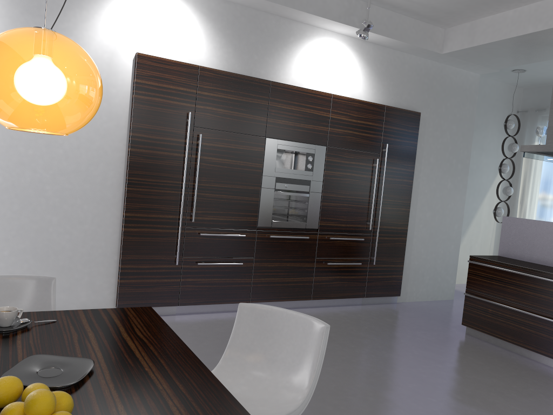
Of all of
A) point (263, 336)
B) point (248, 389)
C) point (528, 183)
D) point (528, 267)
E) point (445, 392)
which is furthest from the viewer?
point (528, 183)

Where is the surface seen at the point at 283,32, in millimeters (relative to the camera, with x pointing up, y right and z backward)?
(1885, 79, -5166)

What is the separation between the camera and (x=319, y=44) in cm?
540

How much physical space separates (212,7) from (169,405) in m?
4.26

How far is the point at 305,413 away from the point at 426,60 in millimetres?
4831

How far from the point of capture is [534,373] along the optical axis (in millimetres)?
4175

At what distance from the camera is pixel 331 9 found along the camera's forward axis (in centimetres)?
508

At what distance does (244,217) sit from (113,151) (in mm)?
1474

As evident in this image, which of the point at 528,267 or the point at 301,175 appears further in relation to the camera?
the point at 301,175

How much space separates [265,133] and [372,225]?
1840 mm

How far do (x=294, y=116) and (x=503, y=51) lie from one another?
2598 millimetres

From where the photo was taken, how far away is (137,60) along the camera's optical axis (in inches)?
173

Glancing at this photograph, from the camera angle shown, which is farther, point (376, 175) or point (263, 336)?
point (376, 175)

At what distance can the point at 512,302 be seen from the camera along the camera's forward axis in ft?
15.4

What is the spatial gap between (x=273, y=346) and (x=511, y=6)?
15.0 feet

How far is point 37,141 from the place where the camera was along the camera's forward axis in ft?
13.5

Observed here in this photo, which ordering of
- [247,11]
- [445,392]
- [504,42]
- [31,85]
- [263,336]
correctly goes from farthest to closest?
[504,42] → [247,11] → [445,392] → [263,336] → [31,85]

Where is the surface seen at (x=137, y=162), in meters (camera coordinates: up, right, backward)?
(0.42, -1.30, -4.49)

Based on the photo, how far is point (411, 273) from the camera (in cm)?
642

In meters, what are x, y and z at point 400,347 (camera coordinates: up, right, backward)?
(-1.32, 1.17, -4.51)

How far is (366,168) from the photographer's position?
19.1 ft

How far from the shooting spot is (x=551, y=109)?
16.4ft

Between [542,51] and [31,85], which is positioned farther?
[542,51]
